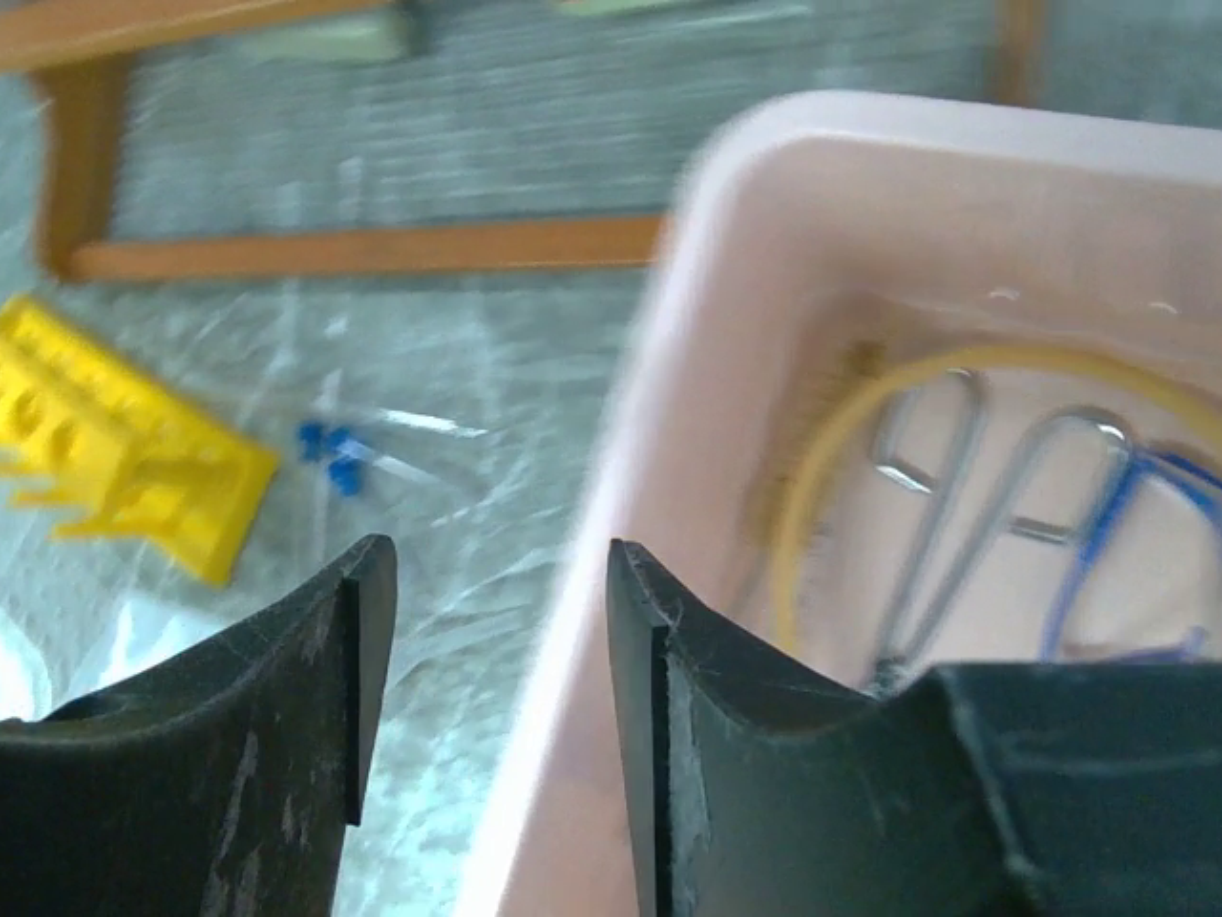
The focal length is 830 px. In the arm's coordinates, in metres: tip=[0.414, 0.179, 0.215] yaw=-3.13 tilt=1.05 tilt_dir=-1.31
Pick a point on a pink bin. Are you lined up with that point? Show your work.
Pink bin: pixel (1049, 220)
Spot straight below the gripper: (724, 559)
Gap right in the picture ≈ 0.103 m
Gap up in the picture ≈ 0.081 m
Picture right, in the arm's axes = (cos(yaw), sin(yaw)) = (cos(-3.13), sin(-3.13)) = (-1.000, -0.012)
Picture up, in the arm's axes = (-sin(yaw), cos(yaw)) = (0.012, -1.000)
Move = gap right × picture right + gap up × picture up = 0.103 × (-1.000, -0.012) + 0.081 × (0.012, -1.000) = (-0.102, -0.082) m
Goal = tip + move = (0.414, 0.179) + (-0.102, -0.082) = (0.312, 0.097) m
Length of the move = √((-0.102)² + (-0.082)²) = 0.131 m
Lined up (within 0.02 m)? 0.131 ≥ 0.02, so no
